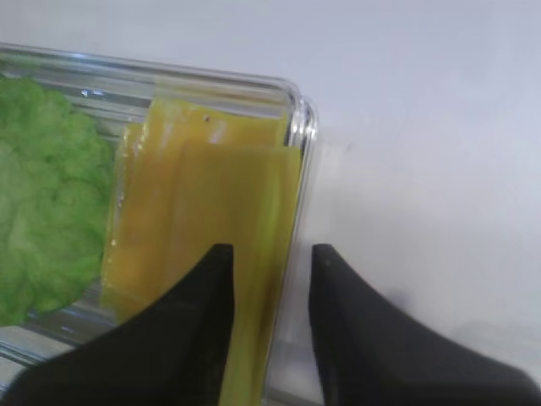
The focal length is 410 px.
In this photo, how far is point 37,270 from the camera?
0.20 meters

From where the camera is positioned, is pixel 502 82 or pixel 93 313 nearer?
pixel 502 82

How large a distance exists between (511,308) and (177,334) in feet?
0.51

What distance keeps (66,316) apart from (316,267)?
0.15 m

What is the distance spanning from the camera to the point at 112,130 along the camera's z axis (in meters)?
0.20

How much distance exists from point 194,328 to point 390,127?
13.9cm

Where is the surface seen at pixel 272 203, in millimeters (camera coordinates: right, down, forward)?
(0, 5, 146)

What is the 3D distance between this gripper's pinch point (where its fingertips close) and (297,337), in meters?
0.09

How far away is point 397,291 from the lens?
0.18 m

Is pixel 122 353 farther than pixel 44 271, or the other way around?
pixel 44 271

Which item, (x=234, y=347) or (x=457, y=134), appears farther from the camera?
(x=457, y=134)

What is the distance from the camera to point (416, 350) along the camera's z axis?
64 mm

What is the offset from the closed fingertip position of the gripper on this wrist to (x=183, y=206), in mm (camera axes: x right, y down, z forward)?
(-35, -26, 43)

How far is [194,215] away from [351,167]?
7.4 cm

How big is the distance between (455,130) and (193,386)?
0.499ft

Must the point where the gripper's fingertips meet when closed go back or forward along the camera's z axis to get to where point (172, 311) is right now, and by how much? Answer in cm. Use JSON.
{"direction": "back", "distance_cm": 4.1}

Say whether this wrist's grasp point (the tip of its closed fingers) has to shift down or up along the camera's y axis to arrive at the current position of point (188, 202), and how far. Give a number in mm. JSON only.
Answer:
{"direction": "up", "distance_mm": 28}

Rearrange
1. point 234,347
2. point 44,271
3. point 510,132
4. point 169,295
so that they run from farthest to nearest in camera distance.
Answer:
point 44,271 > point 510,132 > point 234,347 > point 169,295

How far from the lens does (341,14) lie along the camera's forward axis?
0.19m

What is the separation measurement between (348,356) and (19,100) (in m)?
0.20

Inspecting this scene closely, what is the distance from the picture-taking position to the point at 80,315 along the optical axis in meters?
0.20

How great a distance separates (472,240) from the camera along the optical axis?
0.17 metres

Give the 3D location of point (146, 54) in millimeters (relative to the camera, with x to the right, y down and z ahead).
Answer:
(-65, -70, 214)

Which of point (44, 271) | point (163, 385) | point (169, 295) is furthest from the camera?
point (44, 271)

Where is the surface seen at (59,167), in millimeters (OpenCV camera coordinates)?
(-100, -11, 196)

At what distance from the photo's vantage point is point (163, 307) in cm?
8.0

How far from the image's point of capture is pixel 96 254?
0.641 ft
